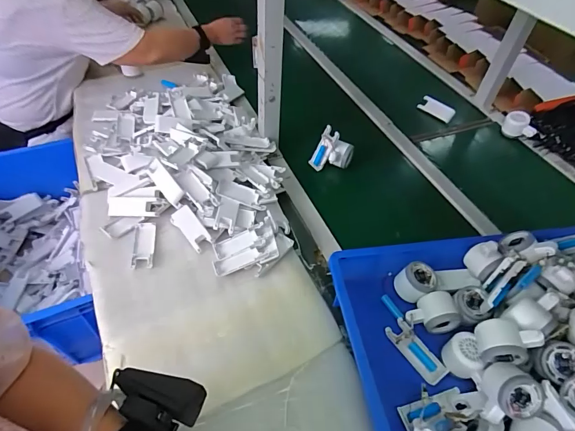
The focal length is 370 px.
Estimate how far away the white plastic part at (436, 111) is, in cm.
107.6
